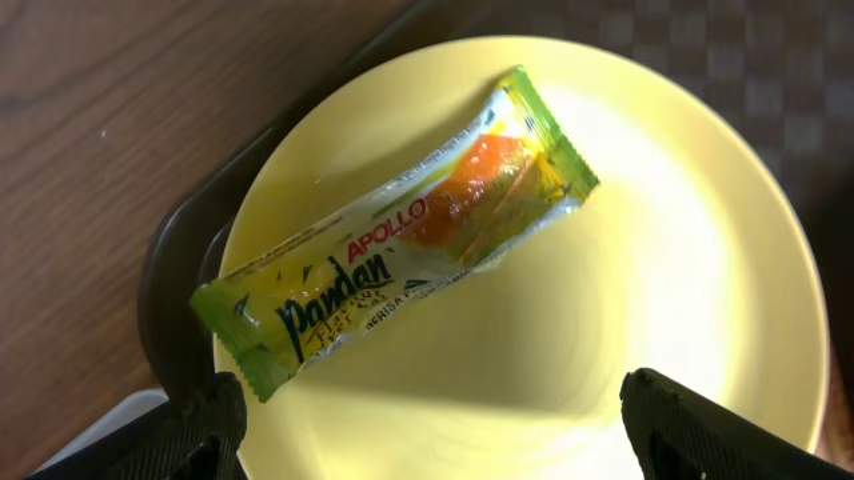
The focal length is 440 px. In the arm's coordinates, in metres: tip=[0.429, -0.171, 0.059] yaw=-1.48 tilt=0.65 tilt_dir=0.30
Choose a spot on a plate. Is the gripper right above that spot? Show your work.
Plate: at (665, 284)
Where the gripper would land: (454, 365)
Gap right in the image ≈ 0.073 m
Gap up in the image ≈ 0.029 m
Image right, in the arm's axes = (cos(yaw), sin(yaw)) = (cos(-1.48), sin(-1.48)) = (0.091, -0.996)
Image up, in the arm's axes = (-sin(yaw), cos(yaw)) = (0.996, 0.091)
Move = gap right × image right + gap up × image up = 0.073 × (0.091, -0.996) + 0.029 × (0.996, 0.091) = (0.036, -0.070) m
Goal = tip + move = (0.429, -0.171) + (0.036, -0.070) = (0.465, -0.241) m
Distance to move = √(0.036² + (-0.070)²) = 0.079 m
Lined up (within 0.02 m)? 0.079 ≥ 0.02, so no
